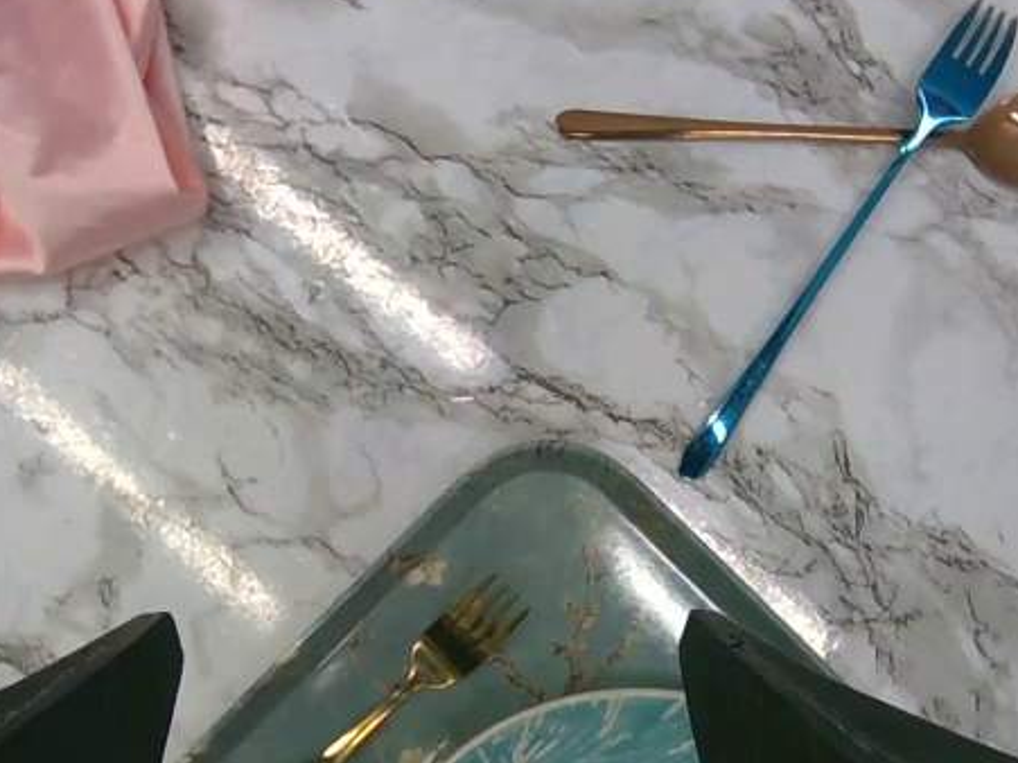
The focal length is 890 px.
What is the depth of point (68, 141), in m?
0.333
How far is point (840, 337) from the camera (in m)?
0.341
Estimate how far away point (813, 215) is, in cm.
34.1
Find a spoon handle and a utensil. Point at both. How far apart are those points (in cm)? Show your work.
Spoon handle: at (574, 123), depth ≈ 35.0 cm
Utensil: at (964, 71), depth ≈ 32.1 cm
Gap in the image plane ≈ 14.0 cm
Depth gap = 35.0 - 32.1 = 2.9 cm
Straight-line distance = √(gap in the image plane² + depth gap²) = √(14.0² + 2.9²) = 14.3 cm
